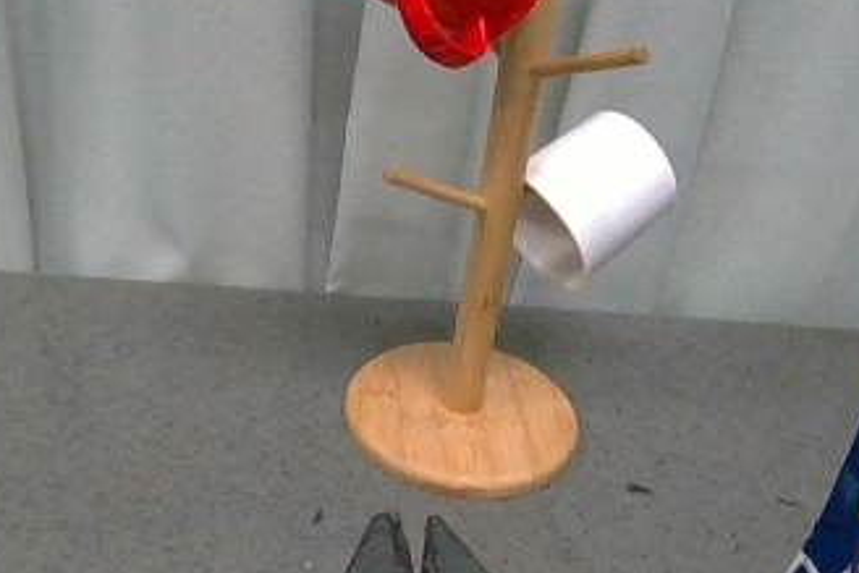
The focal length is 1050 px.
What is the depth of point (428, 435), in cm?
56.6
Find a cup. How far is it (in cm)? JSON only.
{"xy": [598, 181], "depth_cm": 50.6}
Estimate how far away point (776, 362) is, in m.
0.672
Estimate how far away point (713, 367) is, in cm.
66.4
